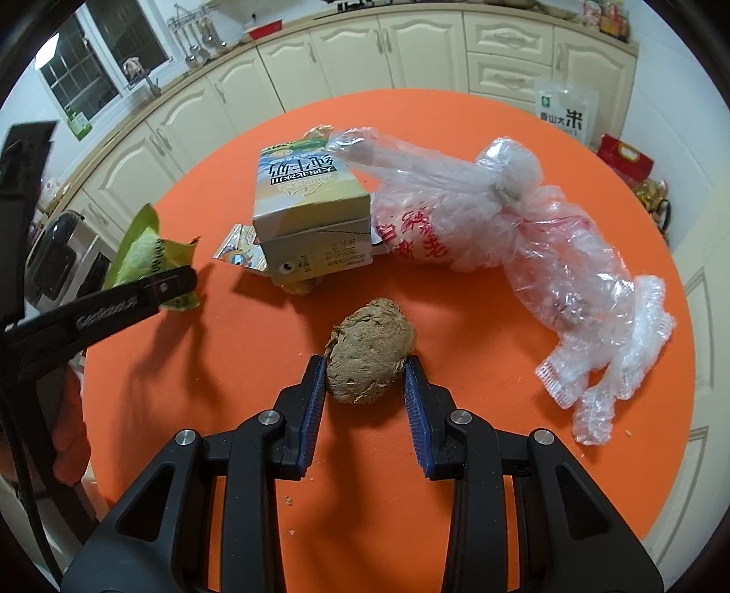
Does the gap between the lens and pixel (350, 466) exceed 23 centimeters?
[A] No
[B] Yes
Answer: [A] No
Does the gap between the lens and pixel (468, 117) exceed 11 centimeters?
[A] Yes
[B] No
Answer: [A] Yes
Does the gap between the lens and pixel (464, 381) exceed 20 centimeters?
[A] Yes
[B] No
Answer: [B] No
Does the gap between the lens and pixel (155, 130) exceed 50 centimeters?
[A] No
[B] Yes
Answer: [B] Yes
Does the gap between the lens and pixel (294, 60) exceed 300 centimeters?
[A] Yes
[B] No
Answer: [B] No
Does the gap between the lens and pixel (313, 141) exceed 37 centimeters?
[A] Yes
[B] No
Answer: [B] No
